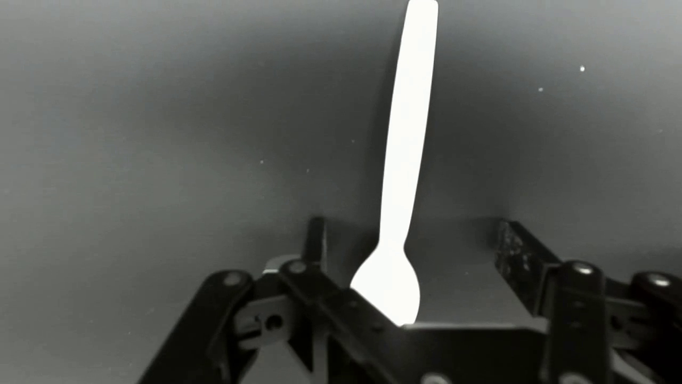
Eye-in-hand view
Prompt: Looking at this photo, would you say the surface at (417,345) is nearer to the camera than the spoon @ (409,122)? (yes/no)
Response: Yes.

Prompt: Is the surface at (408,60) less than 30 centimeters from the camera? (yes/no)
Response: Yes.

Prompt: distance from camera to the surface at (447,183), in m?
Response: 0.162 meters.

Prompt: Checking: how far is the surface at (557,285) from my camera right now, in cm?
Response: 11.2 centimeters.

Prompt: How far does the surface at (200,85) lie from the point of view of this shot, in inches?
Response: 5.7 inches.

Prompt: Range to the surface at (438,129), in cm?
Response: 15.3 centimeters.

